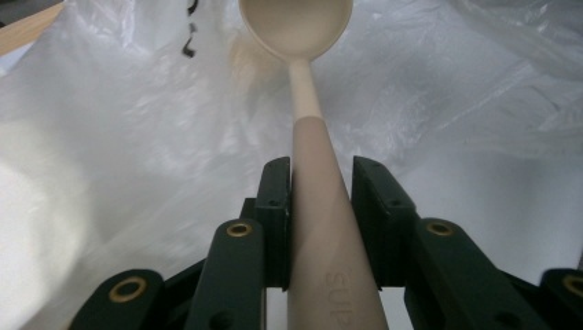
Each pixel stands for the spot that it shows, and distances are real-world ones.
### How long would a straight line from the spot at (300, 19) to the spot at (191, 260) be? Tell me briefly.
Estimated: 192 millimeters.

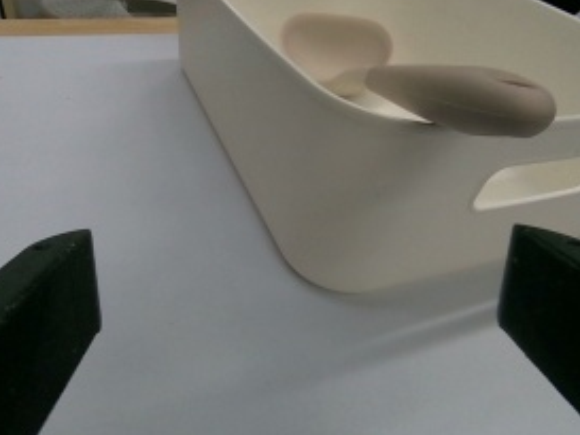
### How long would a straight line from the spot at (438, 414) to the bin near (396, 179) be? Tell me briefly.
Estimated: 92 millimeters.

